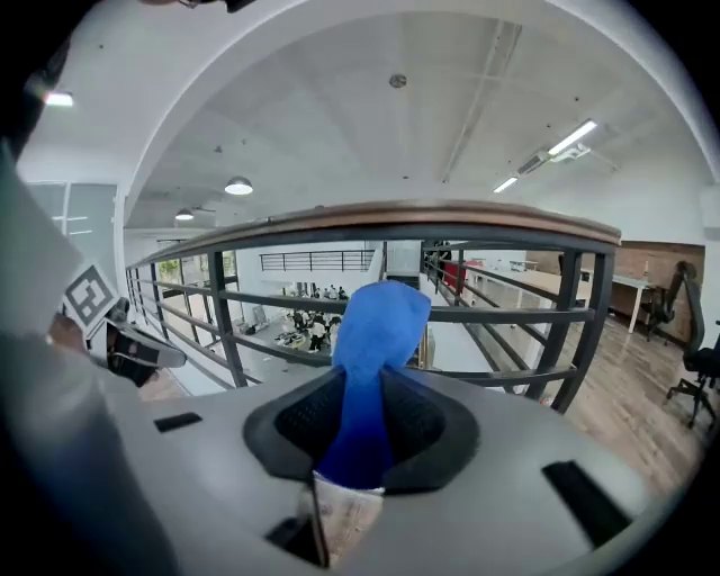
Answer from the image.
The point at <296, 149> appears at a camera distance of 351.8 centimeters.
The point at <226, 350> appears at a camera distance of 59.6 centimeters.
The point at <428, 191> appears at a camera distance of 542.3 centimeters.
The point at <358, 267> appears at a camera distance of 697.0 centimeters.
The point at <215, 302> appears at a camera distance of 56.6 centimeters.
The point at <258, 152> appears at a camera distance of 323.1 centimeters.
